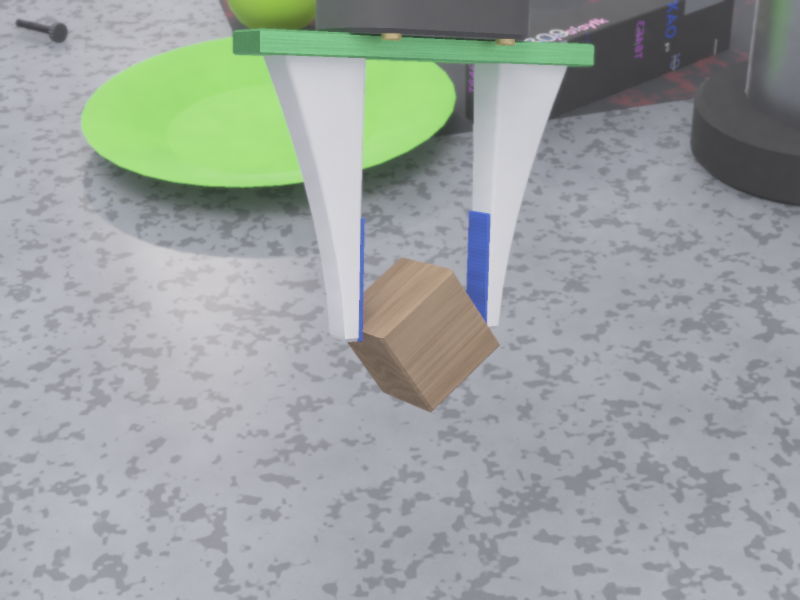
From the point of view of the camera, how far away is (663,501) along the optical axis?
0.486 metres

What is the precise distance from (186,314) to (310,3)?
1.134 feet

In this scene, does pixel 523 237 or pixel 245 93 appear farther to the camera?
pixel 245 93

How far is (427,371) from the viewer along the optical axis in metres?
0.334

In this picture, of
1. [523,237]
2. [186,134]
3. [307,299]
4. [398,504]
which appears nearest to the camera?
[398,504]

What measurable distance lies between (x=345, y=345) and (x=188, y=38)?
1.332ft

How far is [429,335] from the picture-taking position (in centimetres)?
33.3

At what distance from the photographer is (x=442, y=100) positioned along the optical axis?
2.480 feet

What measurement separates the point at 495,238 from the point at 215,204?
37.2 cm

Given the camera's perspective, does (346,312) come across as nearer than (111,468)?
Yes

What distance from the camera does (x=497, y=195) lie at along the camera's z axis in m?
0.347

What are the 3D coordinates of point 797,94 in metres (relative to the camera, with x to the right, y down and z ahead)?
(0.207, -0.107, 0.668)

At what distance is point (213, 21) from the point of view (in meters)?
0.935

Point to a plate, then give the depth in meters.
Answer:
(240, 116), 0.782 meters

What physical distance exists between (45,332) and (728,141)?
0.362 m

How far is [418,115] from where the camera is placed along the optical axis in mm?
751

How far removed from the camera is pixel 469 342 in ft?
1.115

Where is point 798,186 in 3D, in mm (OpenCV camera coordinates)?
(206, -59, 664)
